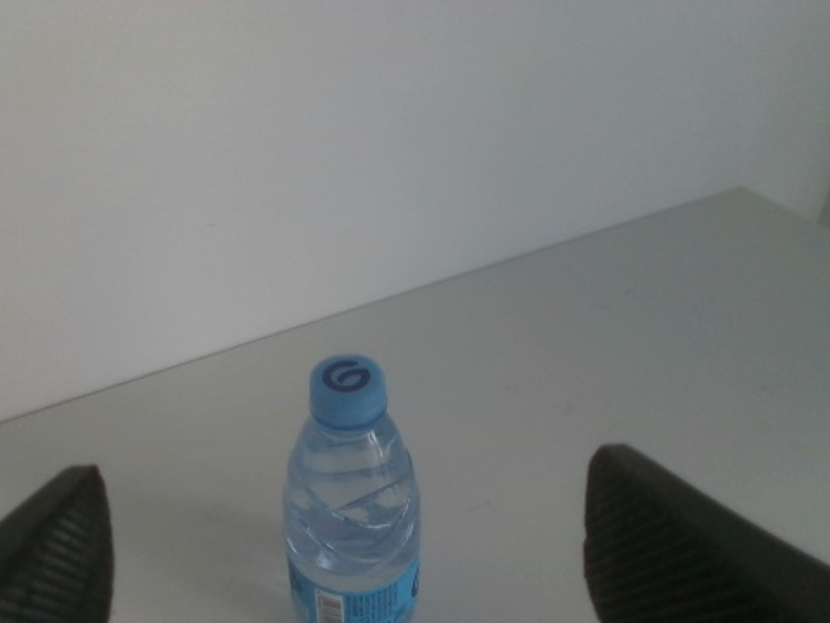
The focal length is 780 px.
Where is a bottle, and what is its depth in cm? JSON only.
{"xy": [350, 495], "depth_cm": 32.8}
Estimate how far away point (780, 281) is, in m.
0.66
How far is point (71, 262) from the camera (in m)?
0.50
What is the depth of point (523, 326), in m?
0.61
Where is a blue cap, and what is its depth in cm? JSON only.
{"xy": [346, 378], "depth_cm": 32.2}
